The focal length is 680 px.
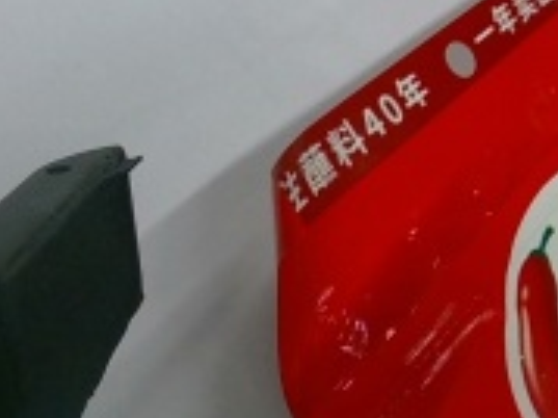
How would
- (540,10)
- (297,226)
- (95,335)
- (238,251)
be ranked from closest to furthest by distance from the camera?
(95,335) < (297,226) < (238,251) < (540,10)

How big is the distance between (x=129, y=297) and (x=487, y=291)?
2.70 inches

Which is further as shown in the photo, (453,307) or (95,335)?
(453,307)

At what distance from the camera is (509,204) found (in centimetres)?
14.0

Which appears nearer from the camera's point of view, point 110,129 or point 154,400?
point 154,400

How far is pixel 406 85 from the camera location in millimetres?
132

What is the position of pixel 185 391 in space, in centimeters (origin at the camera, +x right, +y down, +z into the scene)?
(-1.6, 3.2, 12.2)

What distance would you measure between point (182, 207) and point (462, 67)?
0.214 ft

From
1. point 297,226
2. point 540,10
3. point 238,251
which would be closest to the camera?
point 297,226

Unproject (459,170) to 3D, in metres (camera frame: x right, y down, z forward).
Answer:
(0.037, -0.008, 0.136)

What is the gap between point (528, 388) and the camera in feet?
0.412

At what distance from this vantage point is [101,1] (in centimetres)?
15.3

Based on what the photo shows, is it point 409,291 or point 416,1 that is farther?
point 416,1

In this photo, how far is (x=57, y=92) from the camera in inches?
5.56

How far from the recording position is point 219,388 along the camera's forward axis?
0.404ft

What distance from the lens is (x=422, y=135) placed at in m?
0.131

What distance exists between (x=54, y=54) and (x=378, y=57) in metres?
0.073

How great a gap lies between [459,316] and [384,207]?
25 mm

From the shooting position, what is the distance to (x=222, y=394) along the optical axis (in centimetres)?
12.3

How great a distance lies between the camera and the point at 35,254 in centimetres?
7.5

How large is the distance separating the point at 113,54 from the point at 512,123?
8.8 cm

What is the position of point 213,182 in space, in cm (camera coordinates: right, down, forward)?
(-1.3, -0.5, 14.0)

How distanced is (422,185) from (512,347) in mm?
36
